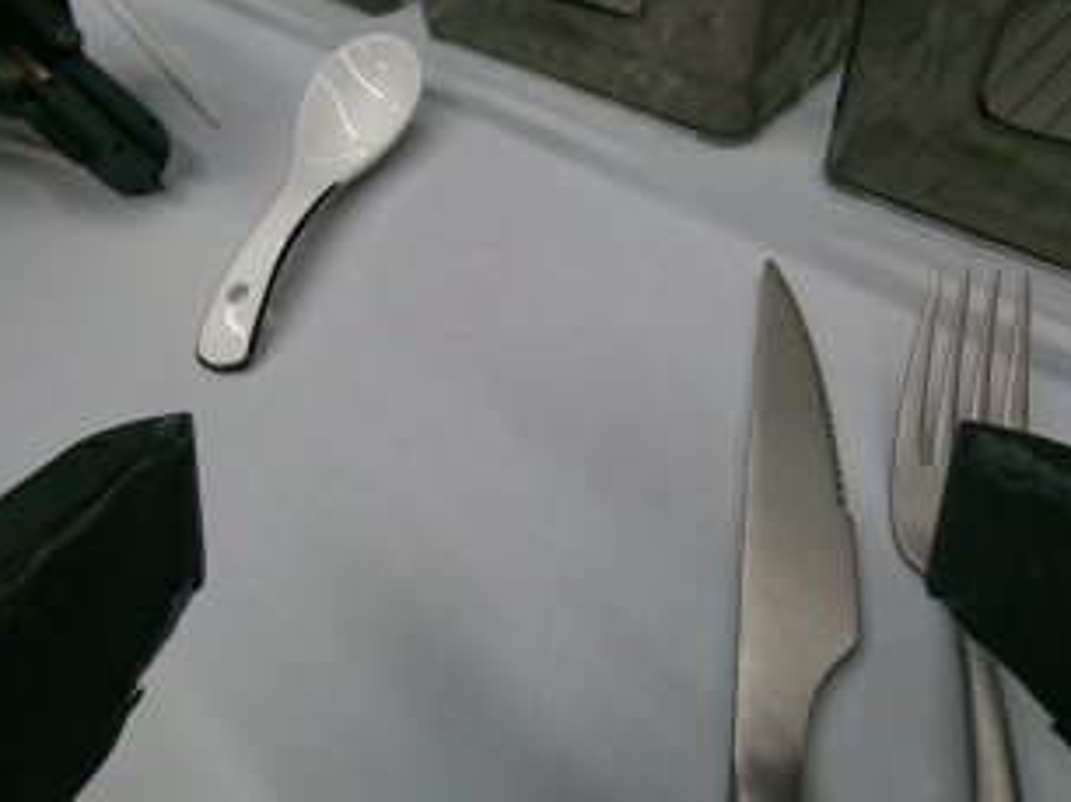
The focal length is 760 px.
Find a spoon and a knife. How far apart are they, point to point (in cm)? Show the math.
Spoon: at (358, 99), depth: about 25.2 cm
Knife: at (799, 565), depth: about 14.3 cm
Offset across the image: about 16.3 cm
Depth offset = 25.2 - 14.3 = 10.9 cm
Distance = sqrt(offset across the image^2 + depth offset^2) = sqrt(16.3^2 + 10.9^2) = 19.6 cm
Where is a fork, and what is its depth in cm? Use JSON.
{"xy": [915, 488], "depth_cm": 15.0}
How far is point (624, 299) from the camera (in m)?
0.196
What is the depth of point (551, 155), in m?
0.240
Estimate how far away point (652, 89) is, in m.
0.237
